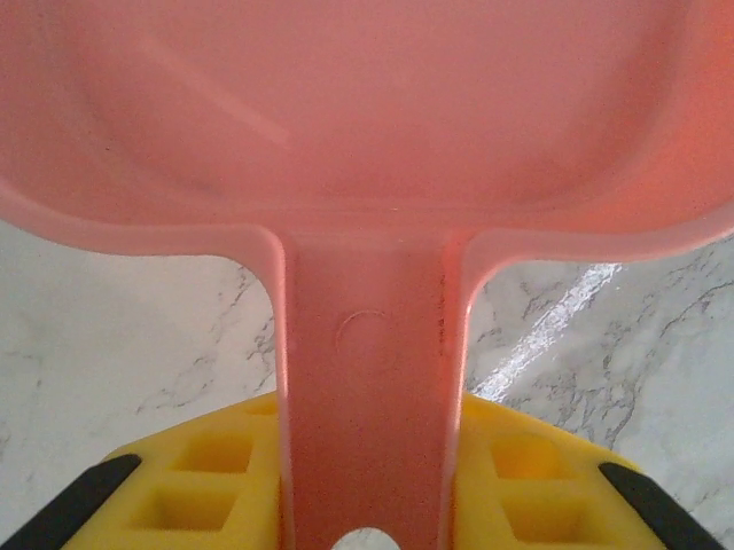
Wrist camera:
Prompt: Pixel (288, 156) and pixel (29, 505): which of them is farther from the lens? Answer in a sentence.
Response: It would be pixel (29, 505).

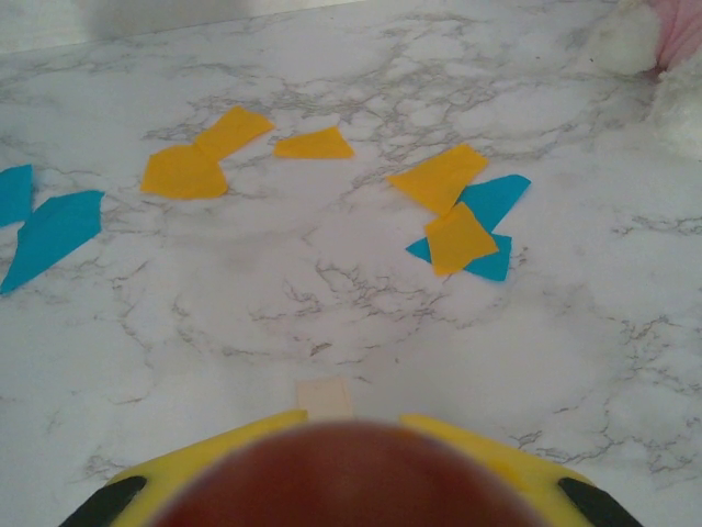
Prompt: Pixel (214, 154) and pixel (201, 413): which of them is farther from the lens? Answer in a sentence.
Response: It would be pixel (214, 154).

